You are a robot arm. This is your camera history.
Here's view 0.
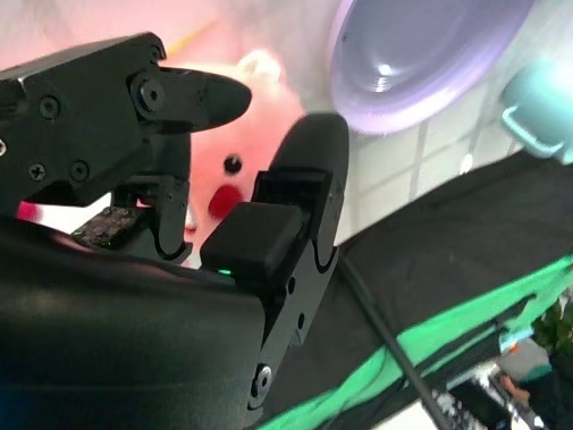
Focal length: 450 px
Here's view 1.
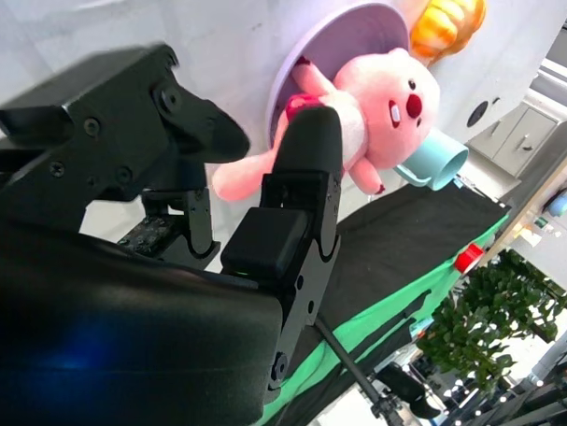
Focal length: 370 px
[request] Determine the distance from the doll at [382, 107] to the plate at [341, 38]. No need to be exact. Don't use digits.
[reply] Nine centimetres
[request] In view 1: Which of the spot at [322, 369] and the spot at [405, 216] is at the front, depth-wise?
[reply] The spot at [322, 369]
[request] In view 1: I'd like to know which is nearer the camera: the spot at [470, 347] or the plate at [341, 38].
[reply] The plate at [341, 38]
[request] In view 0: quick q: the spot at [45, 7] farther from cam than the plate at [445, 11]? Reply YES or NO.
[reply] NO
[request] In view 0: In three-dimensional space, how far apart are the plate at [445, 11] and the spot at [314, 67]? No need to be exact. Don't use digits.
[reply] Eleven centimetres
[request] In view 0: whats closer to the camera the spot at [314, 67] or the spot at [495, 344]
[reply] The spot at [314, 67]
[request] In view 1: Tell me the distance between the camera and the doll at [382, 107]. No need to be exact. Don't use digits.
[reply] Thirty-two centimetres
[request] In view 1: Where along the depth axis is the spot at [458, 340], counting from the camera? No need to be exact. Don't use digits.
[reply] Three hundred sixty-four centimetres
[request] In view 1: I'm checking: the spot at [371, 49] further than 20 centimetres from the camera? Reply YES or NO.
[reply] YES
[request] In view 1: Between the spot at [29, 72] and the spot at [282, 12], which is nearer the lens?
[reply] The spot at [29, 72]
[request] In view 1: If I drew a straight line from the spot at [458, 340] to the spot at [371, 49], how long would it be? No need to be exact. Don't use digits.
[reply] Three hundred ninety-four centimetres
